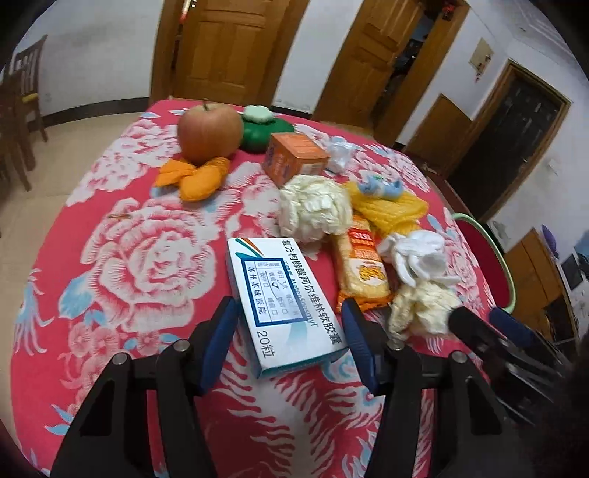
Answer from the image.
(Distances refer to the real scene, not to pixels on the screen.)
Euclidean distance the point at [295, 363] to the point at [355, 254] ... 10 cm
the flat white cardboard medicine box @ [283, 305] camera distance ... 11 cm
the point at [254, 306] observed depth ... 11 cm
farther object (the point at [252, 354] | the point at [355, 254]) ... the point at [355, 254]
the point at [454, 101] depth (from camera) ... 160 cm
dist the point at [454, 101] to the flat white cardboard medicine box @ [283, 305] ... 278 cm
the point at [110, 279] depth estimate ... 12 cm
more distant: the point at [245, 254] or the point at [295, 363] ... the point at [245, 254]
